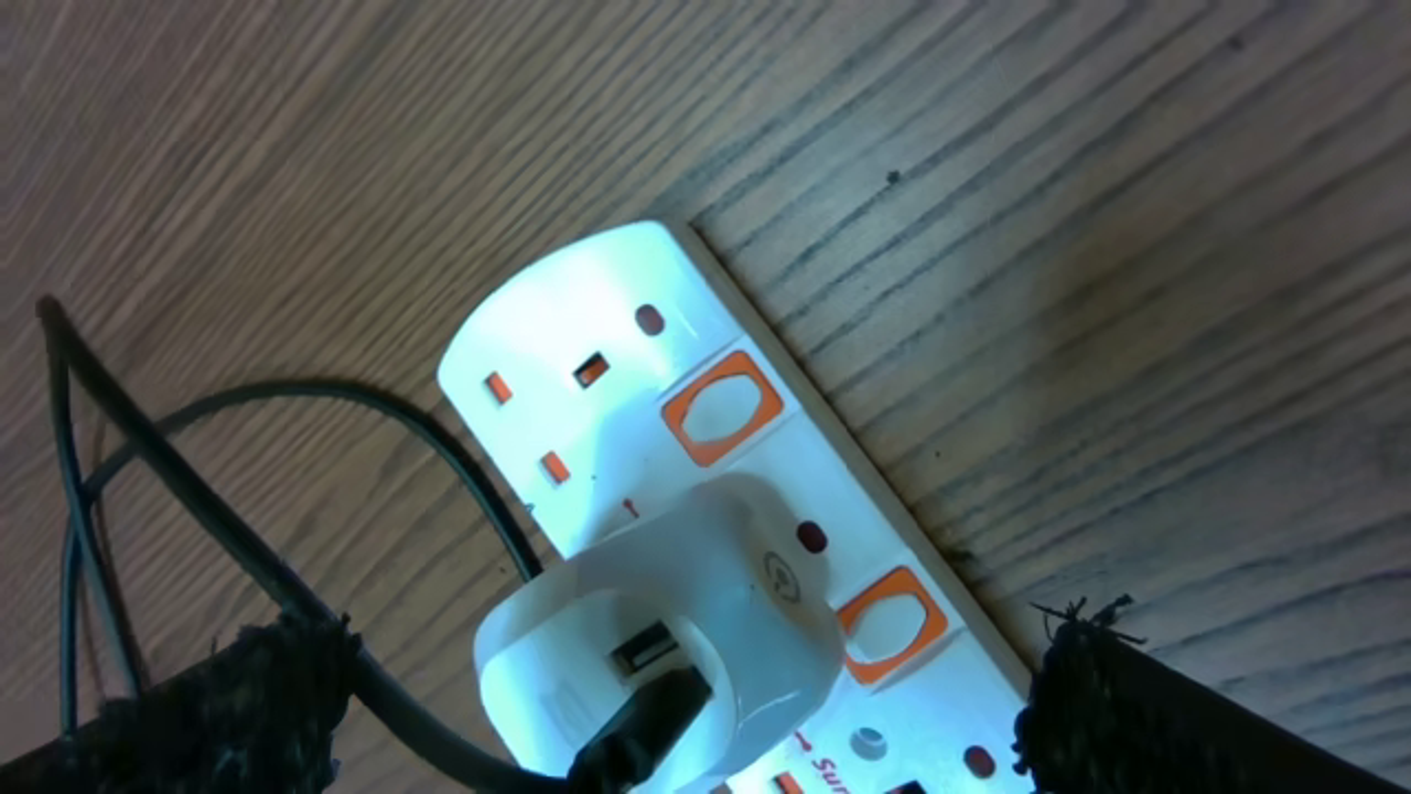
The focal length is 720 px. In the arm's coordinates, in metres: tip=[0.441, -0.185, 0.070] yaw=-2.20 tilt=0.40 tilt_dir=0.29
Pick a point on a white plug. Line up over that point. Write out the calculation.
White plug: at (664, 618)
Going straight down, the gripper lands at: (741, 586)
Gap right in the image ≈ -0.013 m
Gap up in the image ≈ -0.006 m
Image right, in the arm's axes = (cos(yaw), sin(yaw)) = (cos(-2.20), sin(-2.20)) = (-0.589, -0.808)
Image up, in the arm's axes = (-sin(yaw), cos(yaw)) = (0.808, -0.589)
Move = gap right × image right + gap up × image up = -0.013 × (-0.589, -0.808) + (-0.006) × (0.808, -0.589) = (0.003, 0.014) m
New position = tip + move = (0.441, -0.185) + (0.003, 0.014) = (0.444, -0.171) m
Distance to move = √(0.003² + 0.014²) = 0.014 m
Lined up already (within 0.02 m)? 0.014 < 0.02, so yes
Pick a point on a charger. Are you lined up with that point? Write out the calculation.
Charger: at (644, 724)
Going straight down, the gripper lands at: (741, 586)
Gap right in the image ≈ -0.011 m
Gap up in the image ≈ -0.017 m
Image right, in the arm's axes = (cos(yaw), sin(yaw)) = (cos(-2.20), sin(-2.20)) = (-0.589, -0.808)
Image up, in the arm's axes = (-sin(yaw), cos(yaw)) = (0.808, -0.589)
Move = gap right × image right + gap up × image up = -0.011 × (-0.589, -0.808) + (-0.017) × (0.808, -0.589) = (-0.007, 0.019) m
New position = tip + move = (0.441, -0.185) + (-0.007, 0.019) = (0.434, -0.166) m
Distance to move = √((-0.007)² + 0.019²) = 0.02025 m
Lined up (within 0.02 m)? 0.02025 ≥ 0.02, so no
